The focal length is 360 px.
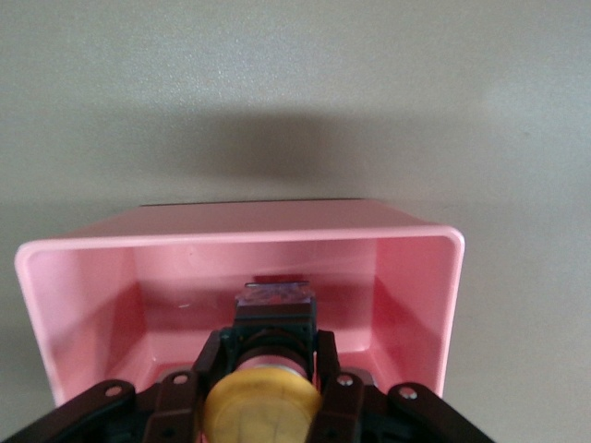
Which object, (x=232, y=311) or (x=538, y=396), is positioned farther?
(x=538, y=396)

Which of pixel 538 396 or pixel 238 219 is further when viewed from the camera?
pixel 538 396

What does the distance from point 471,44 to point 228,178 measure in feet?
0.437

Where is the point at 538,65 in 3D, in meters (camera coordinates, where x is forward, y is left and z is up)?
(0.174, -0.119, 0.077)

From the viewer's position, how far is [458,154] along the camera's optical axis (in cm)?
18.4

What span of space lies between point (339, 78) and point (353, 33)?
2.0 cm

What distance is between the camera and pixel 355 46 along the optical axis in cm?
16.4

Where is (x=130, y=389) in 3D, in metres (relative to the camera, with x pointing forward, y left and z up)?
(0.111, 0.052, -0.052)

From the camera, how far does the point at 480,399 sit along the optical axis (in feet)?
0.771

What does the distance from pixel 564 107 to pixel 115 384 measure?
234 mm

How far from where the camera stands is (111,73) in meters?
0.159

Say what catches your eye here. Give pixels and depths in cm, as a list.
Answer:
- pink box [406, 278]: 16.0 cm
- yellow button [263, 412]: 10.6 cm

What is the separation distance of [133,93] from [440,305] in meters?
0.159

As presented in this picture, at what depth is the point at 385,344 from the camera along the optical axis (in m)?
0.192

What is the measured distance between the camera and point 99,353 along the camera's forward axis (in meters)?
0.147

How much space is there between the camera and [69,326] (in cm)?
12.8

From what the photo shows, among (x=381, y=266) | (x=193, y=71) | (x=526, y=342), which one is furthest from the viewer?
(x=526, y=342)

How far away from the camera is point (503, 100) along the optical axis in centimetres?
17.8
